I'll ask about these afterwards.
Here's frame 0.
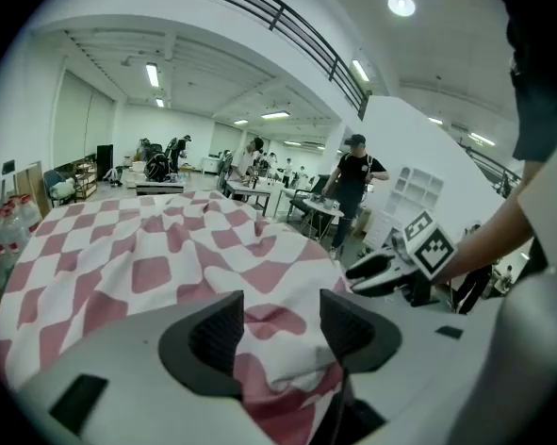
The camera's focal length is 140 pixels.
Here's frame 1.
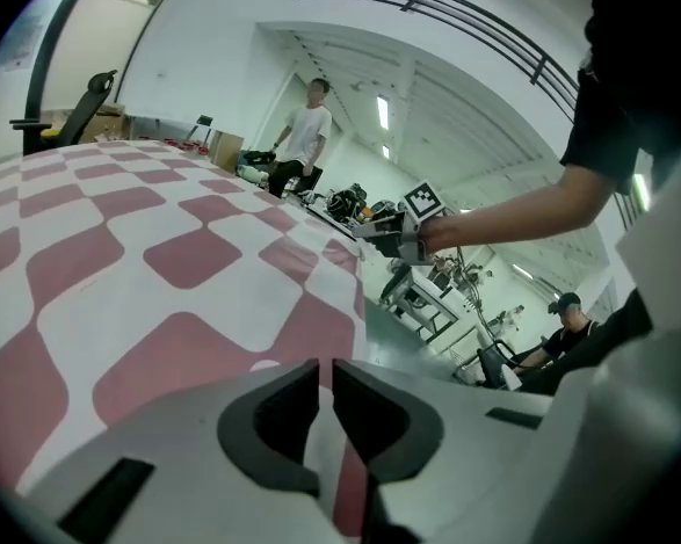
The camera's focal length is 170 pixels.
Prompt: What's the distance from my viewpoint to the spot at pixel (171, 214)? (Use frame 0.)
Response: Around 0.38 metres.

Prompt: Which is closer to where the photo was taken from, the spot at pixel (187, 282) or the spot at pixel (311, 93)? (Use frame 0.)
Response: The spot at pixel (187, 282).

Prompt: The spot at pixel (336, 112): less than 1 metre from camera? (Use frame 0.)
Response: No.

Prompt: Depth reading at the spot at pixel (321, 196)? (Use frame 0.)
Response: Around 1.67 metres.

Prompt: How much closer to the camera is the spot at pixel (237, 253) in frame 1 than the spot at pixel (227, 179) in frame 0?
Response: 2.24 metres.

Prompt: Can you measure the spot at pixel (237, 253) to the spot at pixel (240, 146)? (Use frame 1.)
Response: Around 3.51 metres.

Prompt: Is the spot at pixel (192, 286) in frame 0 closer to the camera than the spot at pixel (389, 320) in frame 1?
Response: Yes.

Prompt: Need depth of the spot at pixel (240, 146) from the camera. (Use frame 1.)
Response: Around 2.39 metres.

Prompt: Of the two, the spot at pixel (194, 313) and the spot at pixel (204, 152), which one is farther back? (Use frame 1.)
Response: The spot at pixel (204, 152).

